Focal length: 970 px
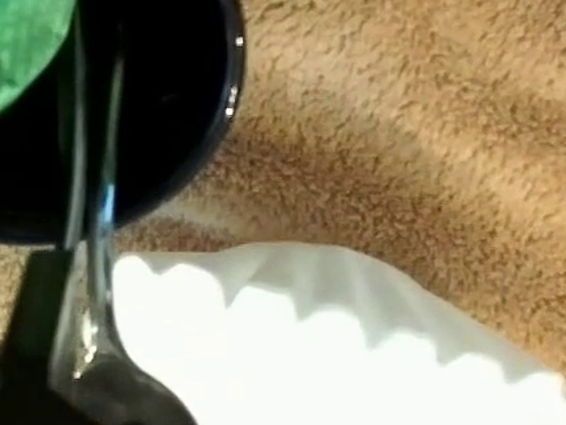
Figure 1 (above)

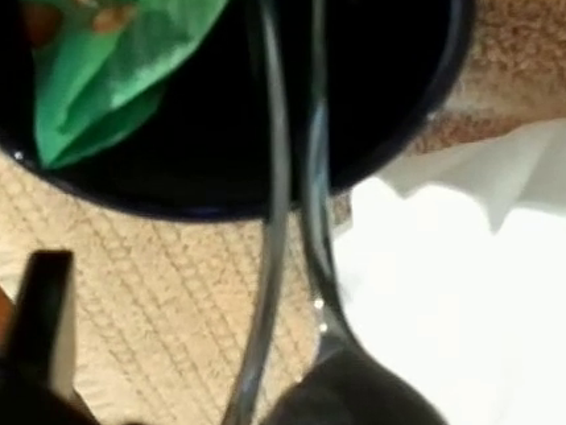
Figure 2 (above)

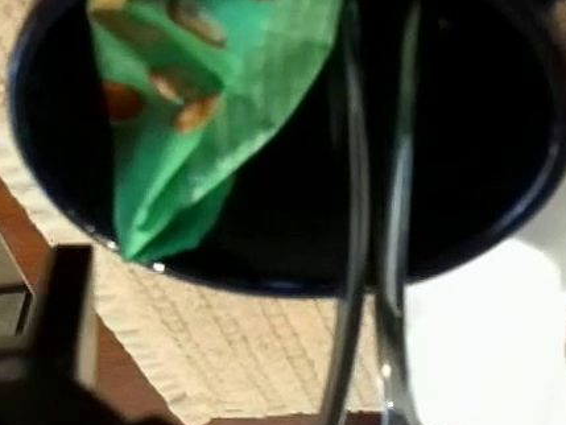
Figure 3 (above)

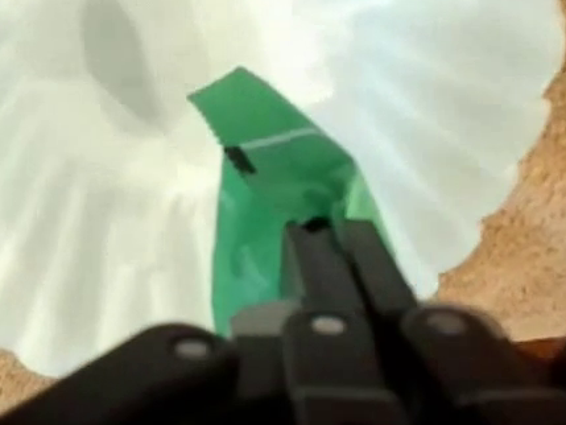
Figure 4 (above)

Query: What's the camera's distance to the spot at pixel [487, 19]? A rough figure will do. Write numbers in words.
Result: two hundred eight millimetres
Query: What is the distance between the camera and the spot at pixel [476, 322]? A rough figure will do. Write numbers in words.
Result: one hundred thirty-four millimetres
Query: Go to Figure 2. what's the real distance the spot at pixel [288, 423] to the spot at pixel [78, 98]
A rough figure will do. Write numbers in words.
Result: sixty-two millimetres
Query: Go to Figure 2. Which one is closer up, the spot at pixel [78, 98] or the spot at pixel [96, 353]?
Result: the spot at pixel [78, 98]
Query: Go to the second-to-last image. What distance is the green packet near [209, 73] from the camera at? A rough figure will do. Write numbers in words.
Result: one hundred forty-eight millimetres
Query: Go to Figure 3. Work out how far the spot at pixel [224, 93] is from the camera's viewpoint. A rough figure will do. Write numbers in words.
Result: one hundred forty-nine millimetres
